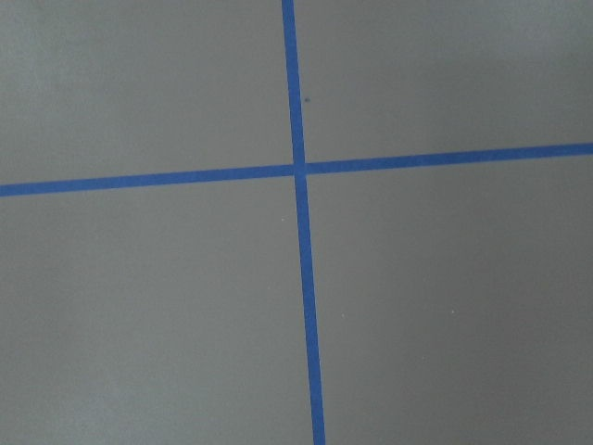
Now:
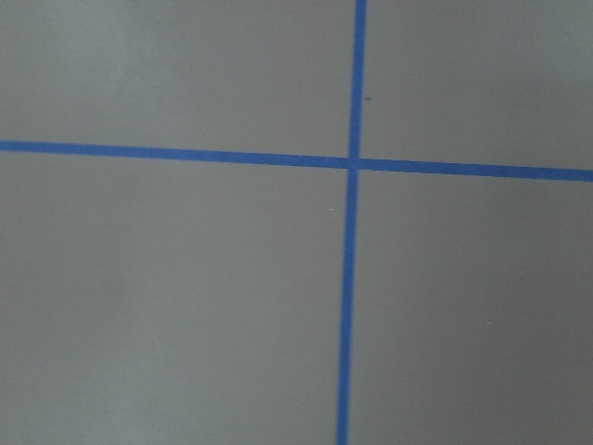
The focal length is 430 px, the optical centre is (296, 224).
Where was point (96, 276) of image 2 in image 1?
out of view
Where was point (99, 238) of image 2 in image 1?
out of view
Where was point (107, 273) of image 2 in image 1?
out of view
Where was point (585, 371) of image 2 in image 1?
[494, 339]
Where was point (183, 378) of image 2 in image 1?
[95, 405]
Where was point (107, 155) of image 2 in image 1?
out of view
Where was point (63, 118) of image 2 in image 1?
out of view
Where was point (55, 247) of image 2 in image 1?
out of view
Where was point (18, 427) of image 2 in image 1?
out of view
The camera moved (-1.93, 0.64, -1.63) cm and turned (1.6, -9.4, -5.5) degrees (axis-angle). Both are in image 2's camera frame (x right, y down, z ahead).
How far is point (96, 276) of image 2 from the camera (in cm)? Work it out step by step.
In image 1: out of view, so can't triangulate
Depth by eye ≈ 40.2 cm
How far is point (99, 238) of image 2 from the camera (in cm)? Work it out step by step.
In image 1: out of view, so can't triangulate
Depth by eye ≈ 40.3 cm
